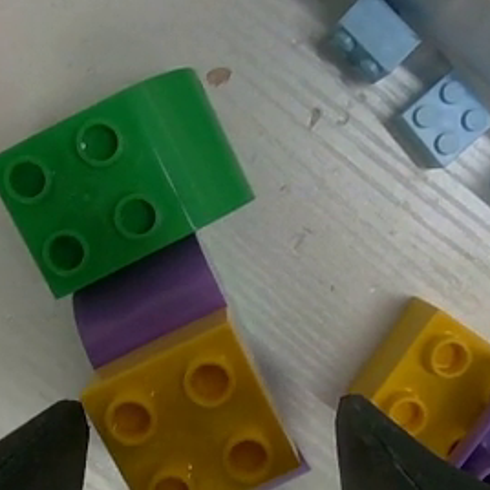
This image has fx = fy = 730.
Bucketing x into two bins where bin 0 is the right half, which does the green brick at (128, 176) fall in, column 0 or column 1?
Answer:
column 1
If y increases upward from the bottom of the image, is the y of the purple lego at (169, 287) minus the y of the green brick at (128, 176) positive or negative?
Answer:
negative
In a selfie-style mirrored version of this photo, is the green brick at (128, 176) on the left side?
Answer:
no
